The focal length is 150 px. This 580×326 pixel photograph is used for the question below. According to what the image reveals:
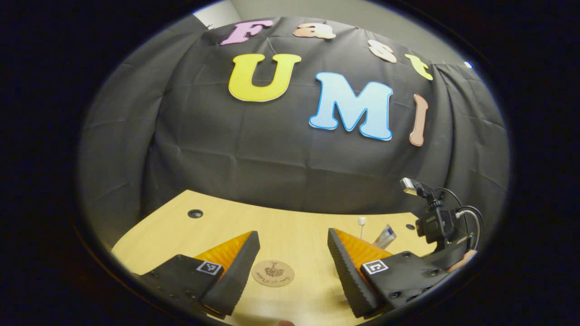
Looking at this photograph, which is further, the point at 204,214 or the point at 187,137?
the point at 187,137

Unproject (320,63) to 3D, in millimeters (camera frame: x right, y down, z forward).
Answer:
(165, -640, 594)

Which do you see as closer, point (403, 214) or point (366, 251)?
point (366, 251)

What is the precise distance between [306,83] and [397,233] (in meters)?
0.91

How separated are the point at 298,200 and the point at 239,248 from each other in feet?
1.95

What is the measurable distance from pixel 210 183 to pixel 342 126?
0.74 meters

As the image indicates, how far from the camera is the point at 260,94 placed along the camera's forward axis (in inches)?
24.52

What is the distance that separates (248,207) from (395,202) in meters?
0.83

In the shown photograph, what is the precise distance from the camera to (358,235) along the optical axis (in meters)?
0.46

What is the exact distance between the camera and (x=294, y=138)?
2.130 feet

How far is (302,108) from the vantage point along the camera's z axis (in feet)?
2.08

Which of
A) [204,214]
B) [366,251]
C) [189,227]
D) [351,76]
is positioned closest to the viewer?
[366,251]

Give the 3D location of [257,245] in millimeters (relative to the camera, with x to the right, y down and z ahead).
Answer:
(-35, 96, 132)

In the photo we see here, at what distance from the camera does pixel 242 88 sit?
0.62 m

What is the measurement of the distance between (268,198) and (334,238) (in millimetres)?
585

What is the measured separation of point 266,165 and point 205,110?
1.583 feet

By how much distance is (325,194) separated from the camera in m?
0.68

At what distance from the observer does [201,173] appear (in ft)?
2.16

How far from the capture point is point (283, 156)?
657 millimetres

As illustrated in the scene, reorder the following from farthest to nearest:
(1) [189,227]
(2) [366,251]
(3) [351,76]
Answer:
(3) [351,76], (1) [189,227], (2) [366,251]

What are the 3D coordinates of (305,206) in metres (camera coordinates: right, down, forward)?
(0.074, 0.225, 0.684)

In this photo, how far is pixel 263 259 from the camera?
1.025 feet
